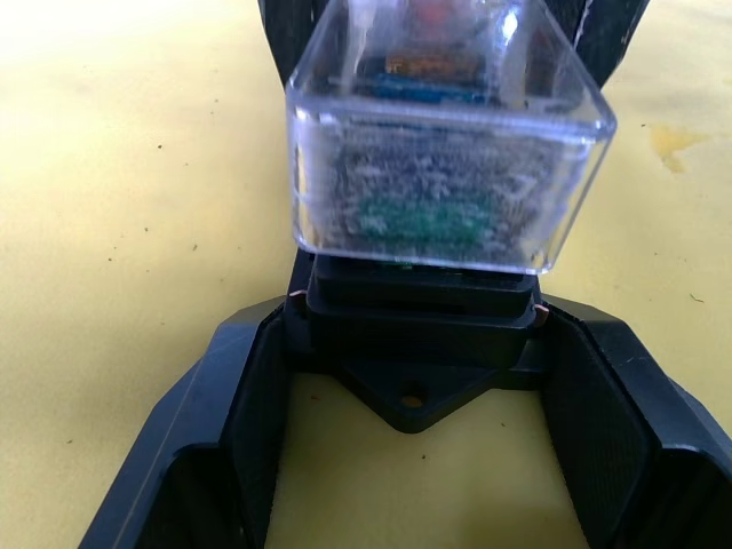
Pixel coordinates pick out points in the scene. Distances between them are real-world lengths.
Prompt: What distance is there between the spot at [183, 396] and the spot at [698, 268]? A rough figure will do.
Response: ~13 cm.

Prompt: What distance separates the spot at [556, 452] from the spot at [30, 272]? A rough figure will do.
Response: ~13 cm.

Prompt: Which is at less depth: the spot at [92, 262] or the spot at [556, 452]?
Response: The spot at [556, 452].

